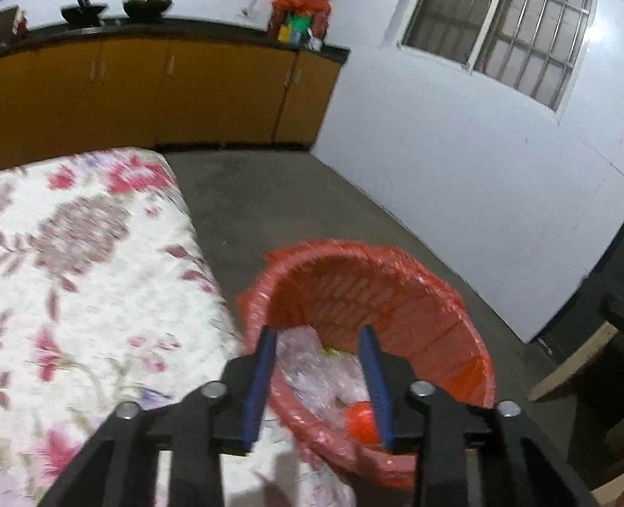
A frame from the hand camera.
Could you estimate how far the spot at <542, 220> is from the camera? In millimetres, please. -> I'd estimate 1023 mm.
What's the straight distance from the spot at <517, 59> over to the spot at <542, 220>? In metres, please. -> My estimate is 0.926 m.
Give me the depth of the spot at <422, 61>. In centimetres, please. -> Close to 132.9 cm.
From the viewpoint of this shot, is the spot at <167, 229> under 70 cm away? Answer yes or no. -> Yes.
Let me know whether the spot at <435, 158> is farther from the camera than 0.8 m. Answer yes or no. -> Yes.
